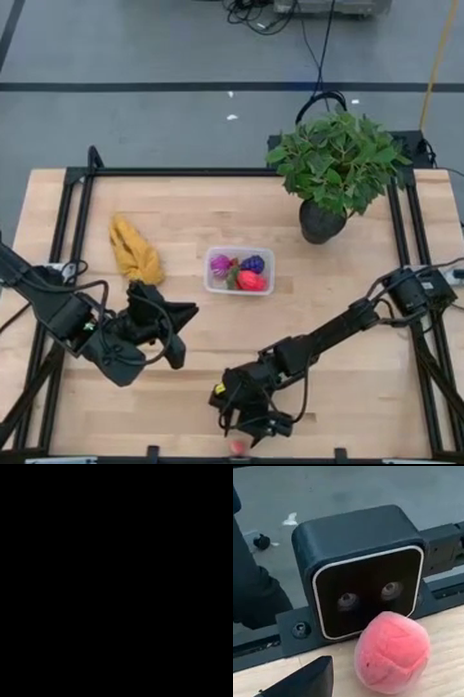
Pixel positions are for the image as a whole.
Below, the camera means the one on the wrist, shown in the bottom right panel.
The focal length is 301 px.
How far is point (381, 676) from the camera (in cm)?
11.7
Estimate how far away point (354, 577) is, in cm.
10.8
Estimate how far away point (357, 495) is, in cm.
154.0
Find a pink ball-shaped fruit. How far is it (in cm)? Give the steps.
Pixel: (394, 652)
Endpoints: (373, 690), (409, 618)
Apparent span = sqrt((409 - 373)^2 + (690 - 618)^2) = 80 px
Physical span: about 3.2 cm
Depth = focal length * physical span / apparent span = 301 * 3.2 / 80 = 12.0 cm
